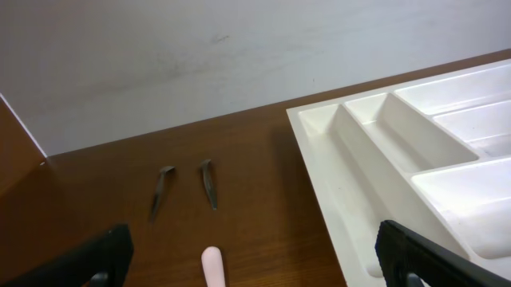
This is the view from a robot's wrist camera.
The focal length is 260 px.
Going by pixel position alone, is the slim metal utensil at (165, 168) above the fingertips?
Yes.

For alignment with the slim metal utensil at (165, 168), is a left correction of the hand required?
yes

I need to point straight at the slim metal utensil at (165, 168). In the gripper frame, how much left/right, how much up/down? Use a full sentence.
The sideways and vertical offset from the gripper's axis to the slim metal utensil at (165, 168) is 16.5 cm left and 17.5 cm down.

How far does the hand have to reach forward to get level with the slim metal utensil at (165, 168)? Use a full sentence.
For the fingertips to be even with the slim metal utensil at (165, 168), the arm must advance 33.1 cm.

